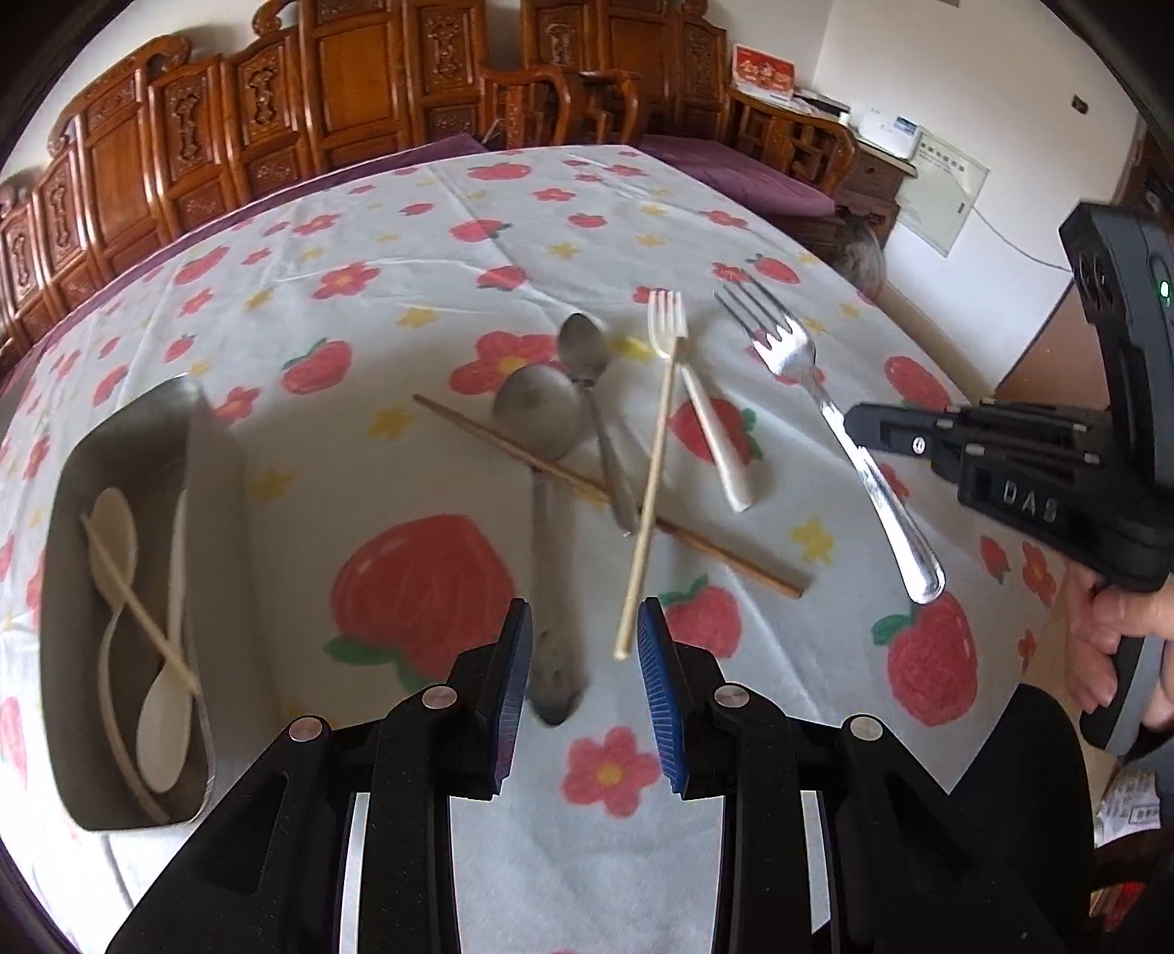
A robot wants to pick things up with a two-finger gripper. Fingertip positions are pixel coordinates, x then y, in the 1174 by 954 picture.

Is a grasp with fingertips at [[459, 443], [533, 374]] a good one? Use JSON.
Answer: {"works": true}

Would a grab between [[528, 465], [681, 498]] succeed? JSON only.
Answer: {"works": false, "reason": "slips"}

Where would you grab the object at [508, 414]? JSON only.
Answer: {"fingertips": [[470, 400], [608, 429]]}

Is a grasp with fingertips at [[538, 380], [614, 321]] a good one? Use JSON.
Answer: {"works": false, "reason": "slips"}

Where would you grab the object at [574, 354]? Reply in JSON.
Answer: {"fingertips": [[537, 352], [621, 346]]}

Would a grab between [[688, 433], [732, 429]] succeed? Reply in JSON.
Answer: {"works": true}

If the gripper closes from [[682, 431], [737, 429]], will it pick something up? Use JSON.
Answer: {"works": true}

